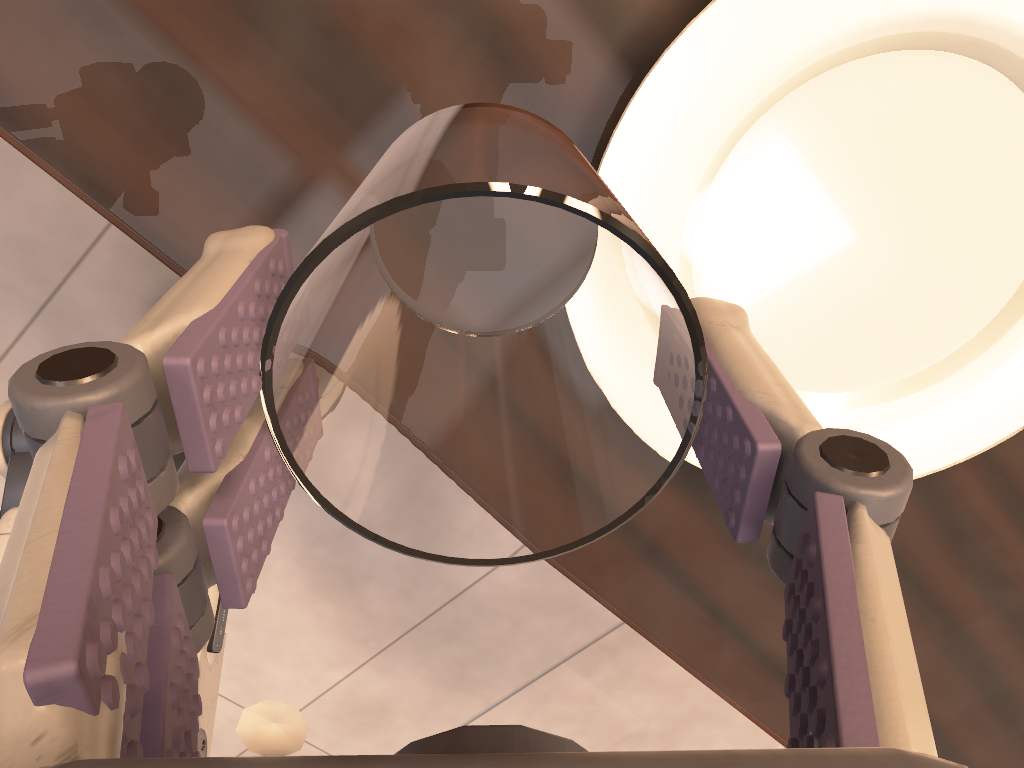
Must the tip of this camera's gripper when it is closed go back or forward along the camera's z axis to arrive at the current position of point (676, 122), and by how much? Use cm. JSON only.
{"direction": "forward", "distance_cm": 16.2}

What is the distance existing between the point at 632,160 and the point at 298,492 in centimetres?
119.9

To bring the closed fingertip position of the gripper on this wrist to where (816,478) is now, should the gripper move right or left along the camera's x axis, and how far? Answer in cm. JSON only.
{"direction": "right", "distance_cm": 4.3}

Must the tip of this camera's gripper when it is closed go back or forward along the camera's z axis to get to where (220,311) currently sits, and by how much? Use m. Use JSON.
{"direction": "back", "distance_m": 0.029}

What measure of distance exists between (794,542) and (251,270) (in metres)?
0.089

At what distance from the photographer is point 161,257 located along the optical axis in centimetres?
33.6

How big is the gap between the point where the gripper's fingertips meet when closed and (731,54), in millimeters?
213

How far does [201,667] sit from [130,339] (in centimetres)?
74.4

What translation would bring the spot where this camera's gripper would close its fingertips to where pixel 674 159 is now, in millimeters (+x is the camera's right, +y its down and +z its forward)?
(70, -90, 170)

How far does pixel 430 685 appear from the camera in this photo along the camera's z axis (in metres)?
1.660

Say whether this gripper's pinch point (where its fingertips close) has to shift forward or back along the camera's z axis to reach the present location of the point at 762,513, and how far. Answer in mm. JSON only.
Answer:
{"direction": "back", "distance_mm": 25}

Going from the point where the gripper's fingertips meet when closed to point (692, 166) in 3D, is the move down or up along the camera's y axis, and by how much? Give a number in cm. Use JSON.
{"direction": "up", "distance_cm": 8.8}

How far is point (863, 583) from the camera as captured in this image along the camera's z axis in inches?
3.16

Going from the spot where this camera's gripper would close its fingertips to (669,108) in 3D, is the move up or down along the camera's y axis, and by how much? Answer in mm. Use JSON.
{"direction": "up", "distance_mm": 106}

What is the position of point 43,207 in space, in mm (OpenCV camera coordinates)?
(-684, -258, 1102)

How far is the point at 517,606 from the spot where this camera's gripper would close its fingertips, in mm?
1482

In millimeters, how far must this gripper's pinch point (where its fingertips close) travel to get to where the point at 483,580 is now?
1427

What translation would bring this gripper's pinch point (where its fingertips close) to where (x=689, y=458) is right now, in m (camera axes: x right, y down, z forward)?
(0.093, 0.038, 0.243)

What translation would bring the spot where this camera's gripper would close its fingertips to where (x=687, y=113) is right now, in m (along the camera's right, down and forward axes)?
(0.073, -0.105, 0.161)

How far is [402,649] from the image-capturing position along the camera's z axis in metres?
1.599
